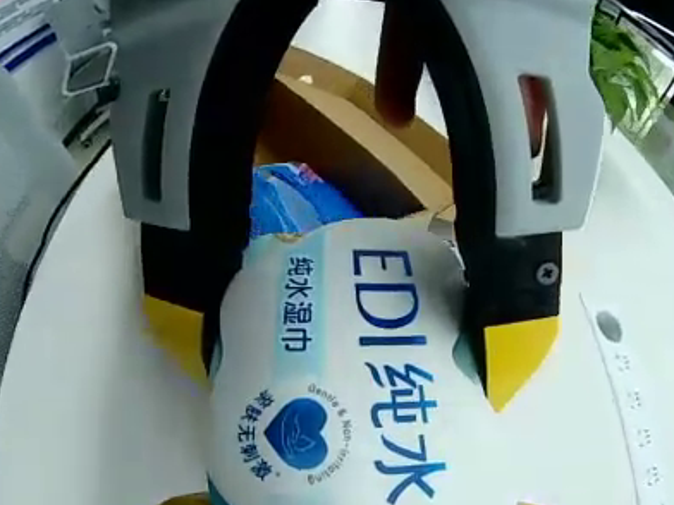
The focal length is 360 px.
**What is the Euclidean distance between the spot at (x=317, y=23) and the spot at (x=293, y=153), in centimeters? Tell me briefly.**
A straight line from the spot at (x=317, y=23) to the spot at (x=293, y=153) would be 76cm long.

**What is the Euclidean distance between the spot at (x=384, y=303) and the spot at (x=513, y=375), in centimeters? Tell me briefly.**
A straight line from the spot at (x=384, y=303) to the spot at (x=513, y=375) would be 4cm long.

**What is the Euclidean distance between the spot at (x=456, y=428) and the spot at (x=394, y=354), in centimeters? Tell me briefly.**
A straight line from the spot at (x=456, y=428) to the spot at (x=394, y=354) would be 2cm long.

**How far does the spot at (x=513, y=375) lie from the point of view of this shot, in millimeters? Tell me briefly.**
The range from the camera to the spot at (x=513, y=375) is 81mm.

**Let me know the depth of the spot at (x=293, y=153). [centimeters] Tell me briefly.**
Relative to the camera, the spot at (x=293, y=153) sits at a depth of 37cm.

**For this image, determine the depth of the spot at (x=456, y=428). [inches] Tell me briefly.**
The spot at (x=456, y=428) has a depth from the camera of 3in.

